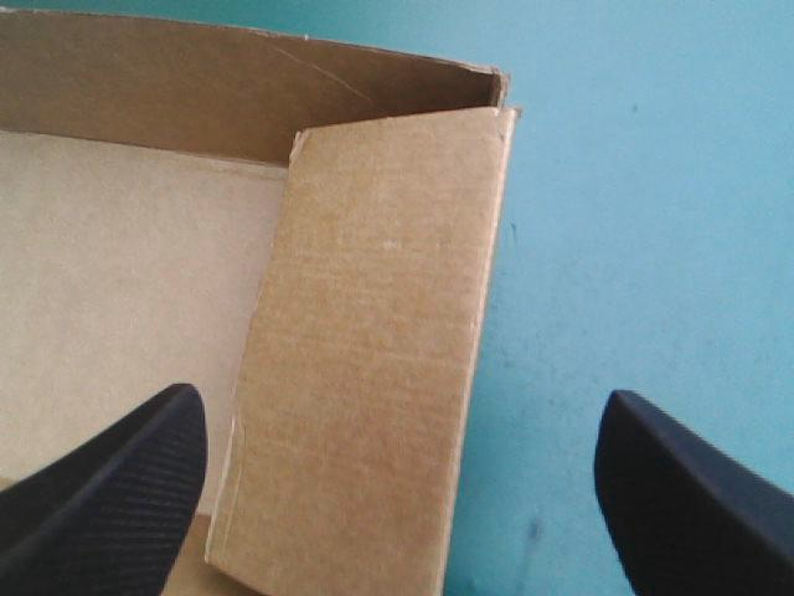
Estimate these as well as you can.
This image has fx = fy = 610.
### Relative to my gripper, is the box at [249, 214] on the left or the right? Answer in JSON.
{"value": "left"}

### how far forward along the gripper's pointing direction is the box relative to the finger tips
[metres] Answer in JSON.
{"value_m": 0.200}

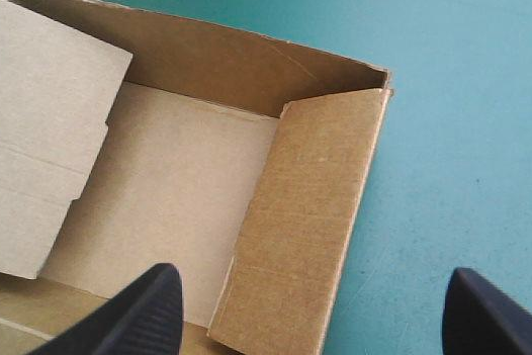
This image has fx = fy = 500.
### Relative to my gripper, is the box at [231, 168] on the left or the right? Answer in JSON.
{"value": "left"}

### how far forward along the gripper's pointing direction is the box relative to the finger tips
[metres] Answer in JSON.
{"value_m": 0.286}

